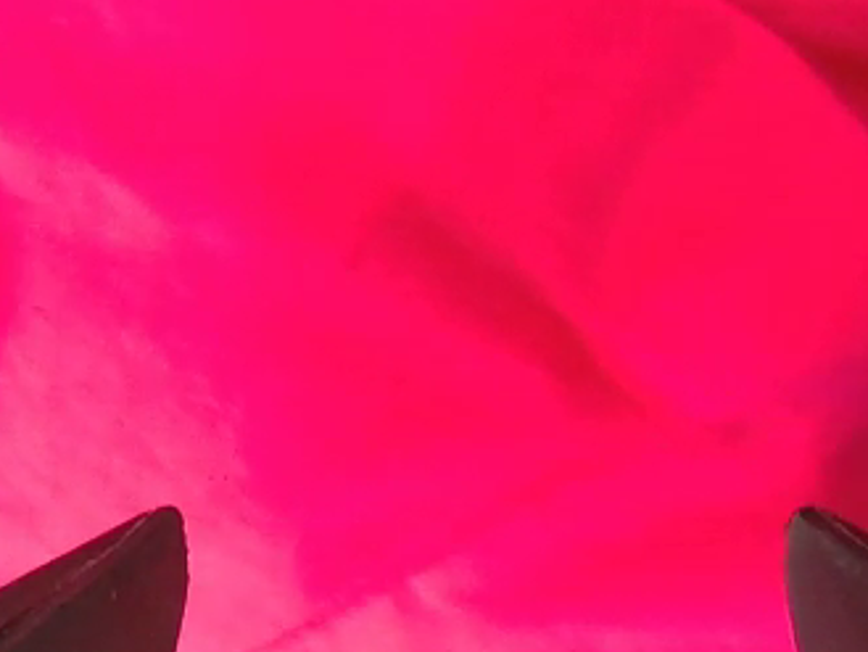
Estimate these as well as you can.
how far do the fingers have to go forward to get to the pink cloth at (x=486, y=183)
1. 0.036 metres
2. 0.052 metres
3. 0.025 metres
1
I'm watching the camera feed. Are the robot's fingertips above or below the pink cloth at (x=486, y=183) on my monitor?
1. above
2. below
2
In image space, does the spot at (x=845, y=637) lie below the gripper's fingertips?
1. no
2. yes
2
